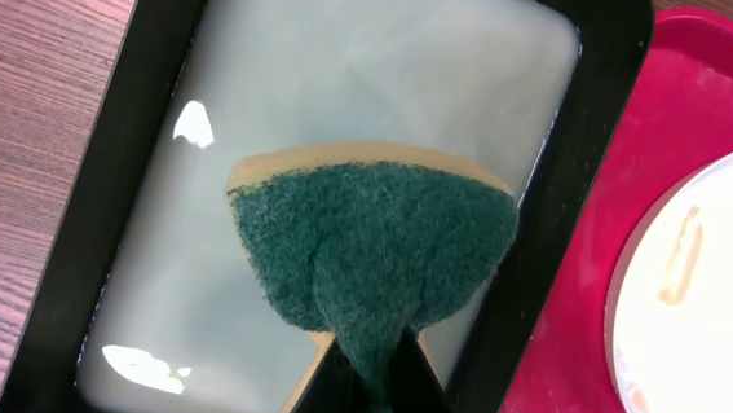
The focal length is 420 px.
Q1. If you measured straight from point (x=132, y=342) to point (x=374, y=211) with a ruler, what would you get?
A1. 17.5 cm

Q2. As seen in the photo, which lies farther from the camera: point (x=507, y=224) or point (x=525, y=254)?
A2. point (x=525, y=254)

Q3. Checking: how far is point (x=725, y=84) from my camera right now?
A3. 20.9 cm

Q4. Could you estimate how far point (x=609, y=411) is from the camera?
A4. 22.4 cm

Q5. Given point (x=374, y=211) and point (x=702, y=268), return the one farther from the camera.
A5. point (x=702, y=268)

